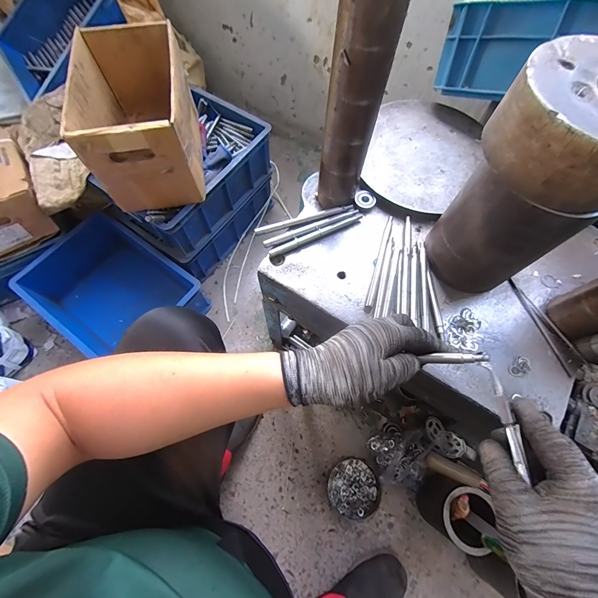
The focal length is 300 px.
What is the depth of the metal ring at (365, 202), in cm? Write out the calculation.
Opposite edges: (353, 200), (376, 200)
True span ≈ 3.8 cm
Apparent span = 376 − 353 = 23 px
Depth = focal length × true span ÷ apparent span = 300 × 3.8 ÷ 23 = 49.6 cm
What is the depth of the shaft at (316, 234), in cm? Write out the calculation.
Opposite edges: (268, 255), (363, 215)
True span ≈ 16.4 cm
Apparent span = √((363 − 268)² + (255 − 215)²) = 103 px
Depth = focal length × true span ÷ apparent span = 300 × 16.4 ÷ 103 = 47.8 cm
